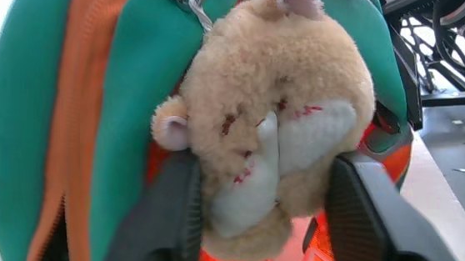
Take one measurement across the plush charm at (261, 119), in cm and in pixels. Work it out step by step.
True span: about 4.5 cm
Edges: (188, 71), (330, 165)
Span in the image = sqrt((330 - 188)^2 + (165 - 71)^2) = 170 px
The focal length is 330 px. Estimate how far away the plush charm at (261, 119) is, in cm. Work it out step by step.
Distance = focal length * true span / span in the image = 330 * 4.5 / 170 = 8.7 cm
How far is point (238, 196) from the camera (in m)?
0.086
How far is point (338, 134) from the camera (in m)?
0.083
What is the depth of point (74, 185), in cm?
10.5
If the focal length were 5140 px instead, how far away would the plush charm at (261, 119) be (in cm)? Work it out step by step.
Distance = focal length * true span / span in the image = 5140 * 4.5 / 170 = 136.1 cm
